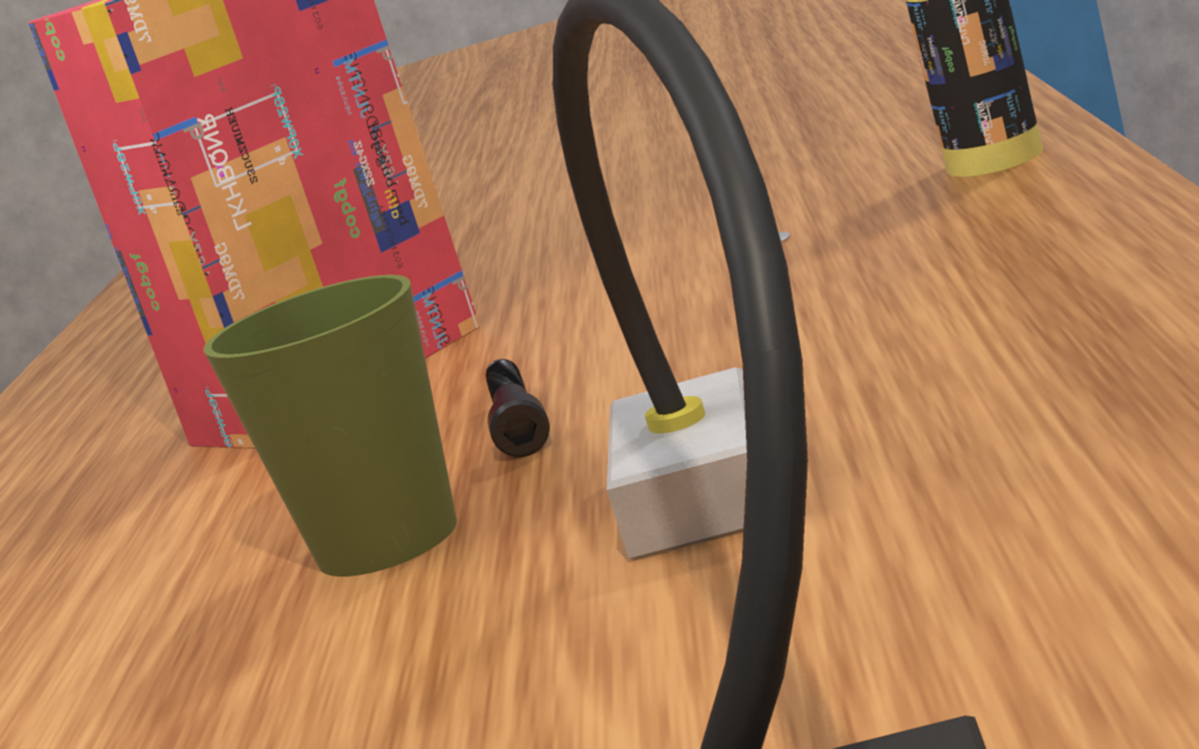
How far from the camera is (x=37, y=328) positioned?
3.213m

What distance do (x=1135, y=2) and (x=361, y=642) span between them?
10.783 ft

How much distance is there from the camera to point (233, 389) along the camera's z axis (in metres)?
0.684

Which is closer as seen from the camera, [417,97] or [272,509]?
[272,509]

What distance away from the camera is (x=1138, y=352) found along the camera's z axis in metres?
0.688

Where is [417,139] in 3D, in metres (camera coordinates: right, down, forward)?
(-0.093, -0.120, 0.965)

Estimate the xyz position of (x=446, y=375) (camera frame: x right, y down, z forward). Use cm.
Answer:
(-7.5, 0.1, 92.7)

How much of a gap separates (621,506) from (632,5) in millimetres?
244

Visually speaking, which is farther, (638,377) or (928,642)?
(638,377)

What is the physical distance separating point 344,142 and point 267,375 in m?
0.284

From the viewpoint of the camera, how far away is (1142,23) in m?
3.642

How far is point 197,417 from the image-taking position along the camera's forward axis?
924 mm

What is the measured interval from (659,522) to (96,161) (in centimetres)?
39.0

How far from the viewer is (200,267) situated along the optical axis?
0.869m

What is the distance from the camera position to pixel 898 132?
3.754 ft

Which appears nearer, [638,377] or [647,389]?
[647,389]

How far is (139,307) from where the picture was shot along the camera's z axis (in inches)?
36.10

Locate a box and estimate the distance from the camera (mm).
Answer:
(248,169), 888 mm
